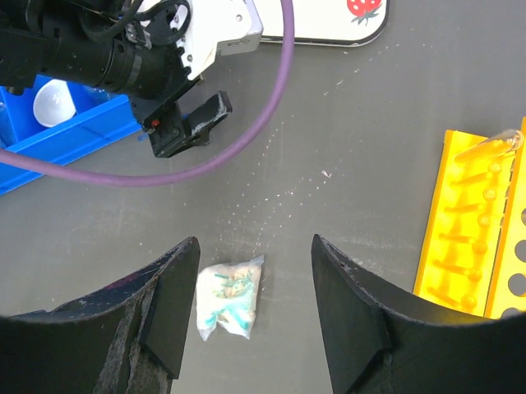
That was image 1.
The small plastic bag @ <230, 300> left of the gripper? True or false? True
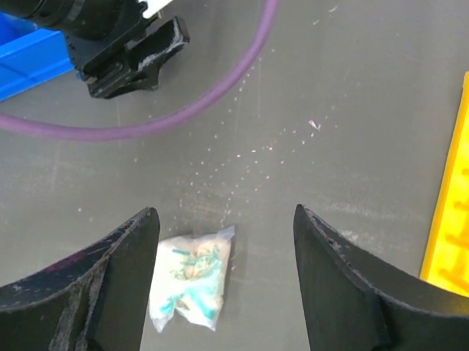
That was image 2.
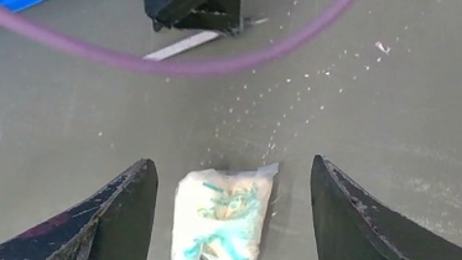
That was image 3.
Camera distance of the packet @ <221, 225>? The packet @ <221, 225> sits 37.2 cm from the camera.
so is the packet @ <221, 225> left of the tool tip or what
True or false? True
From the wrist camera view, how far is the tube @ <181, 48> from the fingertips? Distance from the fingertips to the tube @ <181, 48>: 29.7 cm.
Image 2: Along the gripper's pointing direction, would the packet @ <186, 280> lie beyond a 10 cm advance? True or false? False
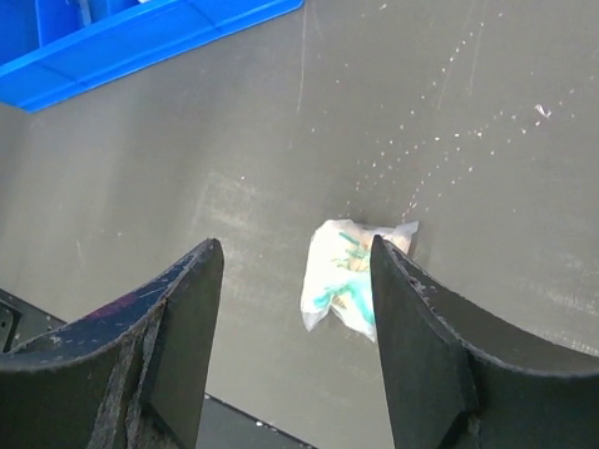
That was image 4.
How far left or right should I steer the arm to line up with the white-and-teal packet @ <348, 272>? For the fingers to line up with the white-and-teal packet @ <348, 272>, the hand should shift 3.5 cm to the right.
